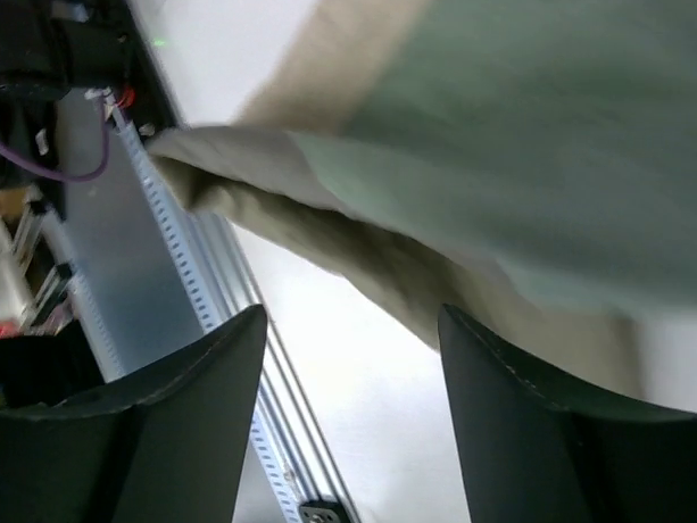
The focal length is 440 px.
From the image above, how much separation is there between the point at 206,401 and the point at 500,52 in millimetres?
196

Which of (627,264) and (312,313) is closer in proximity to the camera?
(627,264)

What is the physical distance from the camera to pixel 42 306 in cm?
90.4

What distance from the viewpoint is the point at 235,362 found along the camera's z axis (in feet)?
0.368

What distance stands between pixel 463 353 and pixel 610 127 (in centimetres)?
13.6

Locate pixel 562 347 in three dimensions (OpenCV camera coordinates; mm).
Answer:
(112, 45, 230)

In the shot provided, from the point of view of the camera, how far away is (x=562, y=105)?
19.7cm

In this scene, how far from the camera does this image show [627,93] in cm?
18.3

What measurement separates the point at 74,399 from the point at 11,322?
1123mm

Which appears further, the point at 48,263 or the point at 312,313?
the point at 48,263

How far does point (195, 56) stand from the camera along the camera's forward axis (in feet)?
1.305

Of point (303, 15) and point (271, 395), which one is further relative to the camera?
point (271, 395)

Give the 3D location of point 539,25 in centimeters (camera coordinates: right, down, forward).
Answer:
(8.4, -10.3, 19.2)

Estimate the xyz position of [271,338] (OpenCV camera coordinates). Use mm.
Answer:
(-75, 75, 432)

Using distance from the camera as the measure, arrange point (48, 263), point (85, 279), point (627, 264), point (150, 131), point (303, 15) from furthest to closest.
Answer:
point (48, 263)
point (85, 279)
point (150, 131)
point (303, 15)
point (627, 264)

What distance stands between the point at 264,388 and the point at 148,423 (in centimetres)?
41.5

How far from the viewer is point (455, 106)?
0.724 feet

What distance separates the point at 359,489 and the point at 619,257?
1.038 ft

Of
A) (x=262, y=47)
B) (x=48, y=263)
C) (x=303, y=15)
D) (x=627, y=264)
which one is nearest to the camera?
(x=627, y=264)

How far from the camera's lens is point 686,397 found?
202 mm

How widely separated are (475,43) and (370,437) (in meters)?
0.302

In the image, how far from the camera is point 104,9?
0.456 metres

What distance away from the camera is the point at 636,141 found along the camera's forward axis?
183mm
